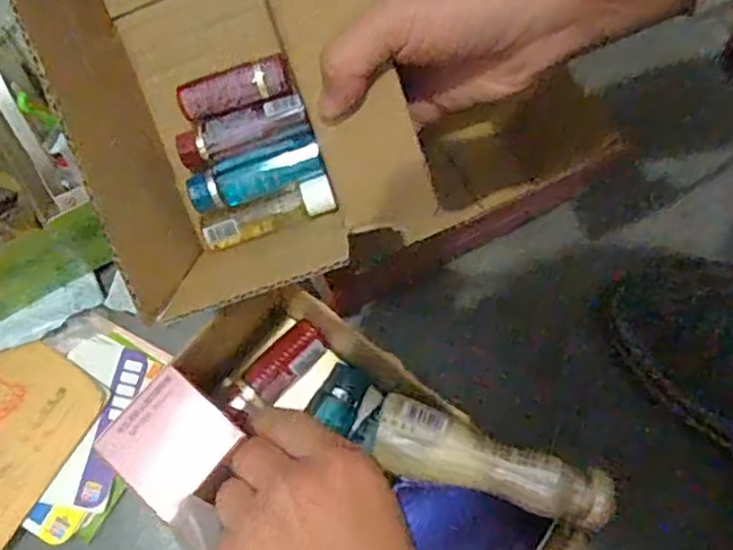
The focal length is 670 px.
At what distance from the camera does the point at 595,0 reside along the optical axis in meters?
0.263

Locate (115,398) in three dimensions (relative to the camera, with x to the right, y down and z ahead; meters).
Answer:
(-0.175, 0.087, 0.448)

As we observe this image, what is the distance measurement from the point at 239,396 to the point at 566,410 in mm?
286

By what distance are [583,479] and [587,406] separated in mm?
255

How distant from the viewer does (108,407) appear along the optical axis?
0.444 meters

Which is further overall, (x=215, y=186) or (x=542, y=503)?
(x=215, y=186)

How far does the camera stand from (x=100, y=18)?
340 mm

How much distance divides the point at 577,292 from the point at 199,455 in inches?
13.73

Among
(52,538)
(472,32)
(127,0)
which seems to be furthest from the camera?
(52,538)

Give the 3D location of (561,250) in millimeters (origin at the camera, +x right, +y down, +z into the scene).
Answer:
(143, -19, 522)

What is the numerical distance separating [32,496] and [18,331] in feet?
0.370

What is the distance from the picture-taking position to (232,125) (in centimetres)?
34.5

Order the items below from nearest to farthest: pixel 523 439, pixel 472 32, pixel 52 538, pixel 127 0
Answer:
pixel 472 32, pixel 127 0, pixel 52 538, pixel 523 439

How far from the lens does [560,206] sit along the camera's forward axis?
0.520m

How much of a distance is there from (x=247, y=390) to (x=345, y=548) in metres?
0.113

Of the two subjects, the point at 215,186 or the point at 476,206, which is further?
the point at 476,206

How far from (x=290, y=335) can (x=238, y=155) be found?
0.324 feet

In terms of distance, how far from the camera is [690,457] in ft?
1.639

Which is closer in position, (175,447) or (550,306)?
(175,447)

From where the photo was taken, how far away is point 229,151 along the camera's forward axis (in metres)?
0.347

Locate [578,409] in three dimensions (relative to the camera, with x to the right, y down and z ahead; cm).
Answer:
(15.2, 9.8, 51.8)

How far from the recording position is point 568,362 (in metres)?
0.522

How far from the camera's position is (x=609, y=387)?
51.8cm
